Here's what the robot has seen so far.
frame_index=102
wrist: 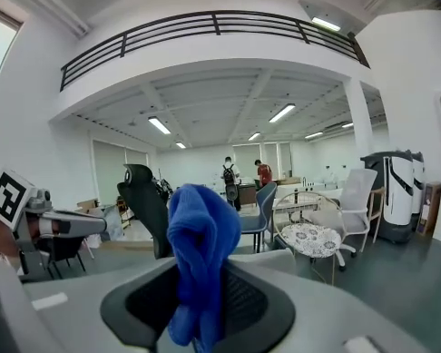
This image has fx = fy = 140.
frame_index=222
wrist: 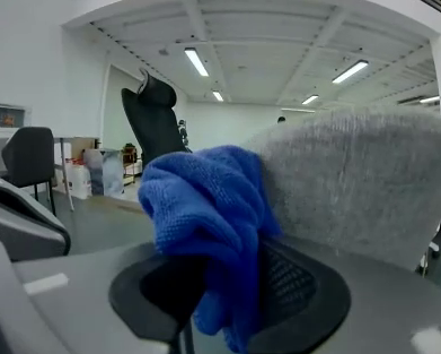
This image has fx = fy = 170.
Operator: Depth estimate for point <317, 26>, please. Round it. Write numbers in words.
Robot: One hundred sixty-eight centimetres
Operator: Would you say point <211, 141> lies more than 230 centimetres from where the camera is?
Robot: Yes
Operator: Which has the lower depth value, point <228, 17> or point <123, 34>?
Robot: Point <228, 17>
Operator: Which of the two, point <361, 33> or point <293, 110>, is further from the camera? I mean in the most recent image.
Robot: Point <293, 110>
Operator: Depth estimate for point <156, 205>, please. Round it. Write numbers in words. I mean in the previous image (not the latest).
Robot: Ninety-nine centimetres
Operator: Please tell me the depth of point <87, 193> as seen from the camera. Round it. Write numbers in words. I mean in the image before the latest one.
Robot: Two hundred twenty-one centimetres
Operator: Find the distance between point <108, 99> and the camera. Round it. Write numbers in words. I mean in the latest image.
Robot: Two hundred ninety-five centimetres
